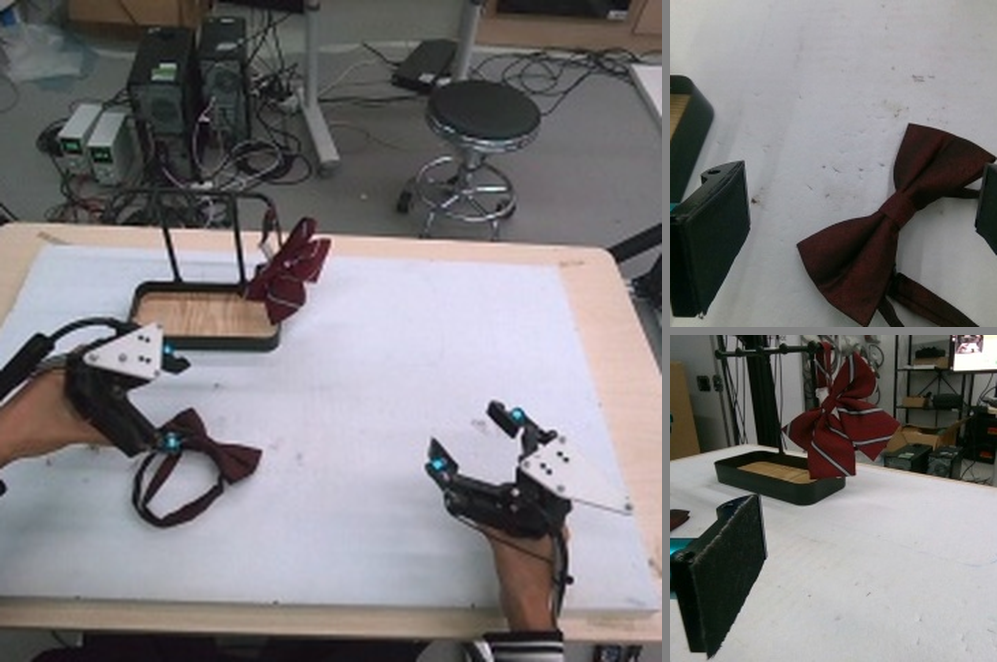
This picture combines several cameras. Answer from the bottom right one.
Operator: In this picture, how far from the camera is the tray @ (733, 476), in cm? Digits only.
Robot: 44.5
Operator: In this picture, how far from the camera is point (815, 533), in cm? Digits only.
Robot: 31.3
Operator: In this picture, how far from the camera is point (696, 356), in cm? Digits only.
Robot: 207.0
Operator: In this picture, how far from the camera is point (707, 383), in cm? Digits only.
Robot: 211.0
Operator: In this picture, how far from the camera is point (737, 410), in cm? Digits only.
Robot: 145.2
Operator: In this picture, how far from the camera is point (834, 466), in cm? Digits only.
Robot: 37.7
